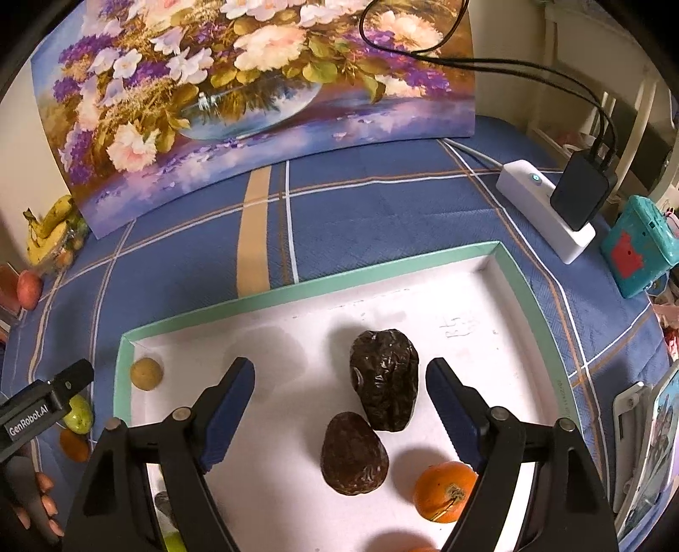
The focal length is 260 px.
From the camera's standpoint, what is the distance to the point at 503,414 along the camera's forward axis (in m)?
0.066

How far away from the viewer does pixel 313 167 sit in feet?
0.851

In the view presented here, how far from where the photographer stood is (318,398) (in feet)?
0.475

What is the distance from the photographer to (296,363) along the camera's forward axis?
157mm

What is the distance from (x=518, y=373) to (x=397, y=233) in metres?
0.137

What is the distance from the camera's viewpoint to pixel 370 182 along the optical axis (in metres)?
0.236

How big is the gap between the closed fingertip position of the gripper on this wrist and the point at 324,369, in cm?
2.8

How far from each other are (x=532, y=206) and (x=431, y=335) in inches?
6.63

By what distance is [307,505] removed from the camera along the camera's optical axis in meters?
0.112

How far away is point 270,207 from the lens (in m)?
0.228

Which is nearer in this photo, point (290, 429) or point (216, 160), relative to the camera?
point (290, 429)

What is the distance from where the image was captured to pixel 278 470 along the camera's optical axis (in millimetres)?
124

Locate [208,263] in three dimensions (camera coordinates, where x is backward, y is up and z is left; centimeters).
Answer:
(-20.3, 2.4, 11.2)

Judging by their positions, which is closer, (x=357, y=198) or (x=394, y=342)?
(x=394, y=342)

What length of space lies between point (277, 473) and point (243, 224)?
0.657 feet

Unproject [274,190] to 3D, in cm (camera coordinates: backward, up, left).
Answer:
(-24.3, 10.1, 6.4)

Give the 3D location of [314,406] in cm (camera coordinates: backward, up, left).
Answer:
(-14.2, -6.8, 1.4)

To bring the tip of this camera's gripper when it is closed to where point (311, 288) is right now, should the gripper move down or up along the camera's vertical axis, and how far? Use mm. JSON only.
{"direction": "up", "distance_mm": 38}

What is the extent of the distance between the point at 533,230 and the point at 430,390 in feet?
0.650

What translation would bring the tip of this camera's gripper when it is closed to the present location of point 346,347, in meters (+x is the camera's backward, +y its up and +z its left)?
(-0.030, 0.002, -0.004)

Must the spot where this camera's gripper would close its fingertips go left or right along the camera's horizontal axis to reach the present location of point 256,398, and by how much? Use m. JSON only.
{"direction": "left", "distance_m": 0.053}

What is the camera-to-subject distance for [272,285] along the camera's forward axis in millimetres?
182

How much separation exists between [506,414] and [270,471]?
0.130 meters

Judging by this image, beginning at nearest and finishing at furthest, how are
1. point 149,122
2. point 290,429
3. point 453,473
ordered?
1. point 453,473
2. point 290,429
3. point 149,122

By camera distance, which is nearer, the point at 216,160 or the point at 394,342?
the point at 394,342

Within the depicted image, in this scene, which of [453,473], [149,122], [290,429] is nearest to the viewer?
[453,473]

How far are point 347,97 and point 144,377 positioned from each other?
0.324 meters
